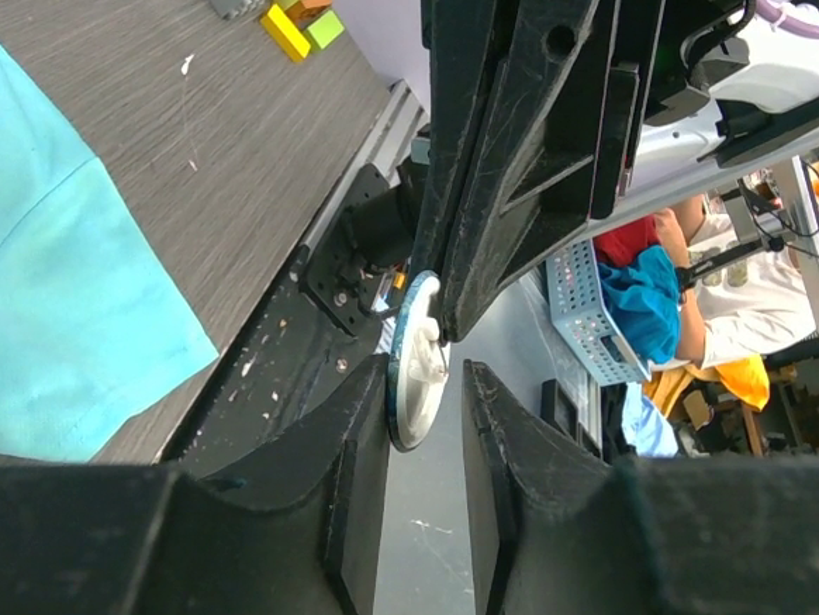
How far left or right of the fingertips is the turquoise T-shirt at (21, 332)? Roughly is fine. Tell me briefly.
That's 0.19 metres to the left.
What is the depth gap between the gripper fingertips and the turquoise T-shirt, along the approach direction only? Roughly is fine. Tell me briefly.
Around 0.08 metres forward.
